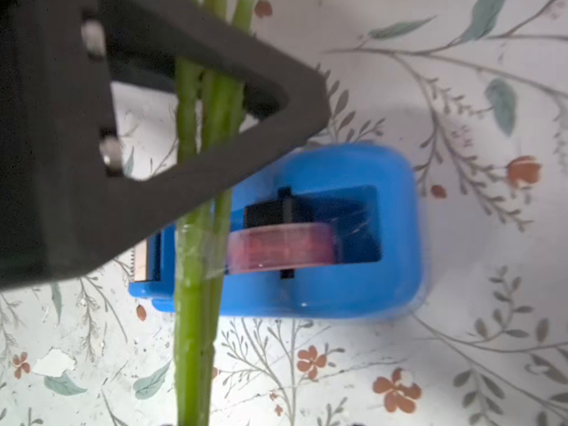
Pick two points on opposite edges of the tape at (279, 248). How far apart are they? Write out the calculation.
Actual size: about 1.3 cm
Edge pixels: (279, 224), (283, 269)
Apparent size = sqrt((283 - 279)^2 + (269 - 224)^2) = 45 px
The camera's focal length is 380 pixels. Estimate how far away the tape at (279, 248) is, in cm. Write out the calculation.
Depth = focal length * actual size / apparent size = 380 * 1.3 / 45 = 11.0 cm
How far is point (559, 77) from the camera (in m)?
0.15
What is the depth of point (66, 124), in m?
0.07
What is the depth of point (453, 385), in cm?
14.5
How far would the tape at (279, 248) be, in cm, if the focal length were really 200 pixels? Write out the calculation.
Depth = focal length * actual size / apparent size = 200 * 1.3 / 45 = 5.8 cm
